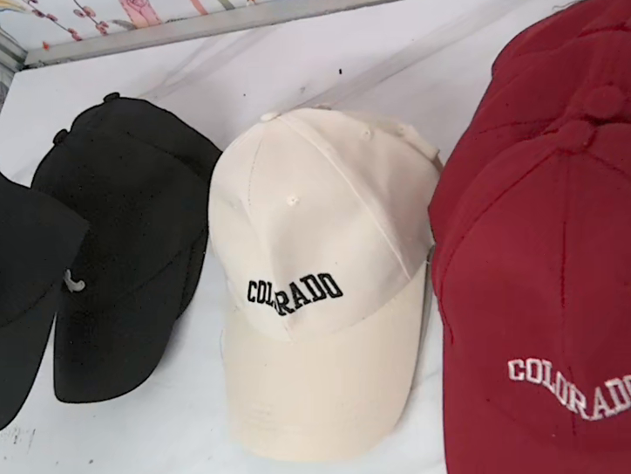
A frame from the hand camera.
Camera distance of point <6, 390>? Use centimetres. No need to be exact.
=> 44
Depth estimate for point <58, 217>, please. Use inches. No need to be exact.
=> 17
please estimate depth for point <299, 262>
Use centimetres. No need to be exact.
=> 39
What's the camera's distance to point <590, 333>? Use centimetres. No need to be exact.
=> 26
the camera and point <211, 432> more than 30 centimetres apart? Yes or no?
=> Yes
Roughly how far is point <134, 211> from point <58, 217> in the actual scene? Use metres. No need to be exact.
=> 0.11
